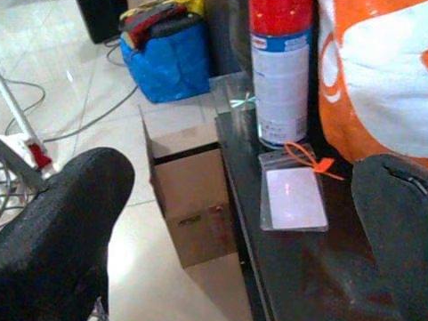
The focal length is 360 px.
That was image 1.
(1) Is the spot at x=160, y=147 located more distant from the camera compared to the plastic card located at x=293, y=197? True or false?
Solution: true
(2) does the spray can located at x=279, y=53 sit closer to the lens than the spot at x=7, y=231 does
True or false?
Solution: false
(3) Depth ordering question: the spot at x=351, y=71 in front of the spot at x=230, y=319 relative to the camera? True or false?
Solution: true
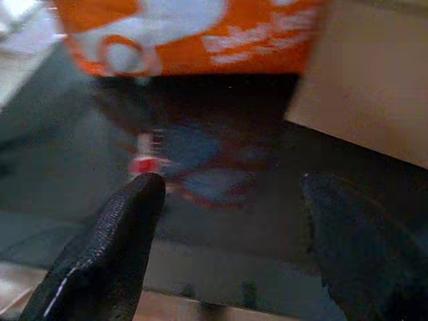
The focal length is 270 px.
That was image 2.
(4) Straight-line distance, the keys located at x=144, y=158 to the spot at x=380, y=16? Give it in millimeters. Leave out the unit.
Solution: 204
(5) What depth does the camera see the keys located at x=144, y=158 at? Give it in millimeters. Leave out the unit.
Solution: 240
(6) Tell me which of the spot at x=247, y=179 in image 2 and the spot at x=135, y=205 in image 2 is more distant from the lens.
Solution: spot at x=247, y=179 in image 2
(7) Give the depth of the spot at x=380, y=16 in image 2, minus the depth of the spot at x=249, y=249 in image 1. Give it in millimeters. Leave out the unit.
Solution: -193
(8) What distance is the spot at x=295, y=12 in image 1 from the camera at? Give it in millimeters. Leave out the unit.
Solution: 323
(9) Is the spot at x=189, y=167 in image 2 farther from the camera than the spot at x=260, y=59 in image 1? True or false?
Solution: false
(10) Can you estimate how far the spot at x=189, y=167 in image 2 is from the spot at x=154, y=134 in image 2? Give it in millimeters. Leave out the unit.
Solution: 51
